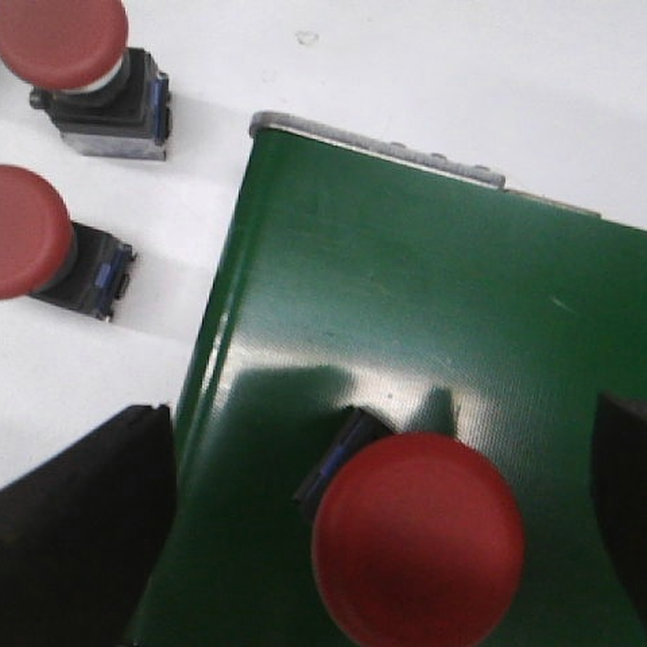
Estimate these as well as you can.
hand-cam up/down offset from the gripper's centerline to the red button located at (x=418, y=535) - down by 1 centimetre
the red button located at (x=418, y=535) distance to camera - 12 centimetres
